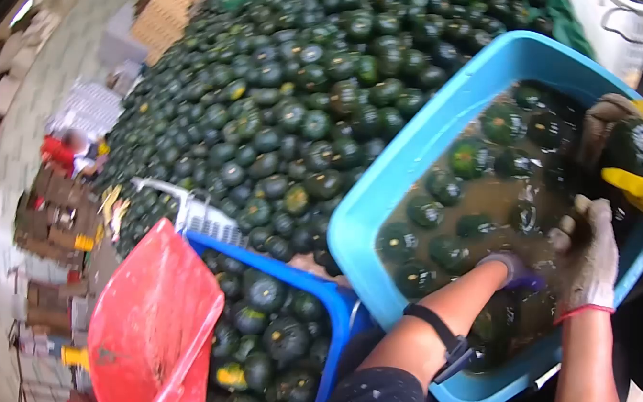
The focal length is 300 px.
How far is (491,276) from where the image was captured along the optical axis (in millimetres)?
361

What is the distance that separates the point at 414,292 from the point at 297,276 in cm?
22.8

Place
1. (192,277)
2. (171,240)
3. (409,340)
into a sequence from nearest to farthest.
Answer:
1. (409,340)
2. (192,277)
3. (171,240)

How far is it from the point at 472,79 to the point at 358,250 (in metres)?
0.402

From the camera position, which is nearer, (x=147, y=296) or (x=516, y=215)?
(x=516, y=215)

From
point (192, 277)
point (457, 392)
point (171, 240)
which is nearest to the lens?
point (457, 392)

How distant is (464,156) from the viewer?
54.0cm

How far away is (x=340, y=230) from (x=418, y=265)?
6.69 inches

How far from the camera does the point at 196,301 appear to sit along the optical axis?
0.550 m

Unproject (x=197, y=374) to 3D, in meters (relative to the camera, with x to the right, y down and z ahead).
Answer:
(-0.238, 0.320, 0.444)

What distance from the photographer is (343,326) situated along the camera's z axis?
0.451 m

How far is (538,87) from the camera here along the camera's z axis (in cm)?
45.9

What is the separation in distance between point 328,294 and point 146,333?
24.72 inches

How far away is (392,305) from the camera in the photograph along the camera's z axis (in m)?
0.485

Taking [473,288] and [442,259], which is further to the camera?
[442,259]

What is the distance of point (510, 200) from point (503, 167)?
0.219 feet

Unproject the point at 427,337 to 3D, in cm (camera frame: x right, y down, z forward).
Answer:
(11.3, 15.0, 28.3)

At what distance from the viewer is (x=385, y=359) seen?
269 millimetres

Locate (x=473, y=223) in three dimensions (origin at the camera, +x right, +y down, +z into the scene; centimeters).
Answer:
(28.9, 4.3, 50.8)

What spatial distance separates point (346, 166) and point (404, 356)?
1.972 feet

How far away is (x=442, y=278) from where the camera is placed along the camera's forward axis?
517 mm

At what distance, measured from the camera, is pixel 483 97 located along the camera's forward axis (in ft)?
1.661
